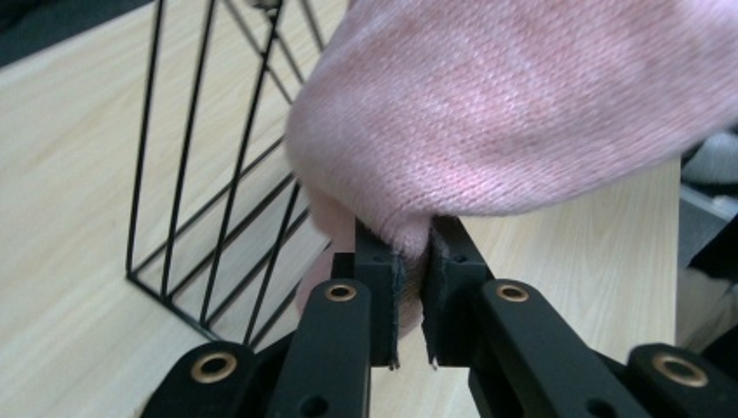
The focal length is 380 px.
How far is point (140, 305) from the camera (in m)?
0.242
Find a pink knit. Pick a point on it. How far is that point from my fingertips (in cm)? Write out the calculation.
Where the fingertips would meet: pixel (401, 234), depth ≈ 11.4 cm
Pink knit: pixel (523, 105), depth ≈ 9.8 cm
Forward = object depth - fingertip depth = 9.8 - 11.4 = -1.6 cm
Right of the fingertips ≈ 3.0 cm
Down from the fingertips ≈ -3.4 cm
Straight-line distance = sqrt(forward^2 + right^2 + down^2) = sqrt((-1.6)^2 + 3.0^2 + (-3.4)^2) = 4.8 cm
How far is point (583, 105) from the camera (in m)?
0.093
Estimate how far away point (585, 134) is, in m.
0.098
